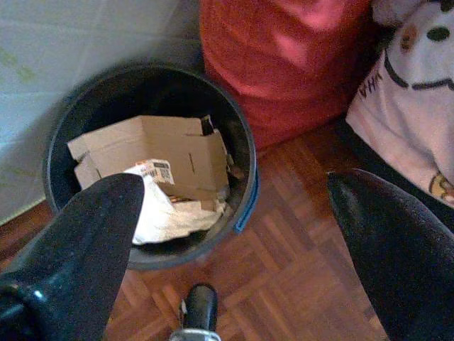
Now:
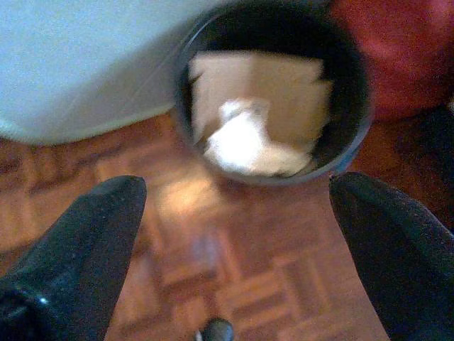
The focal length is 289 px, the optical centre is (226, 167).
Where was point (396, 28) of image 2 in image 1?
[258, 73]
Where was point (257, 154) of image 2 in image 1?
[165, 220]
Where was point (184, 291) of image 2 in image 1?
out of view
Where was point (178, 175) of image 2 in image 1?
hidden
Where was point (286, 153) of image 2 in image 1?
[196, 210]
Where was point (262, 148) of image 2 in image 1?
[168, 212]
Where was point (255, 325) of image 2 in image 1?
out of view
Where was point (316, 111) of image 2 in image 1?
[216, 159]
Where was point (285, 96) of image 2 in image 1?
[183, 149]
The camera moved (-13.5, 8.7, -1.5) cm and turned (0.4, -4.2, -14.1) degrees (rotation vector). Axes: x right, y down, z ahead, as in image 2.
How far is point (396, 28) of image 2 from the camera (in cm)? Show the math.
In image 1: (258, 73)
Lens distortion: small
Without the rotation = (258, 73) rotated by (-0.4, 4.2, 14.1) degrees = (301, 87)
Parallax in x = 301 - 396 = -95 px
Pixels from centre = 301 - 226 = 75 px
Depth = (focal length * move right - pixels from centre * move ahead) / parallax = (289 * (-13.5) - 75 * (-1.5)) / (-95) = (-3901.5 - (-112.5)) / (-95) = -3789 / (-95) = 39.9 cm
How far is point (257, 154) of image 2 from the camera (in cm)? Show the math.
In image 1: (165, 220)
Lens distortion: small
Without the rotation = (165, 220) rotated by (-0.4, 4.2, 14.1) degrees = (175, 208)
Parallax in x = 175 - 257 = -82 px
Pixels from centre = 175 - 226 = -51 px
Depth = (focal length * move right - pixels from centre * move ahead) / parallax = (289 * (-13.5) - (-51) * (-1.5)) / (-82) = (-3901.5 - 76.5) / (-82) = -3978 / (-82) = 48.5 cm
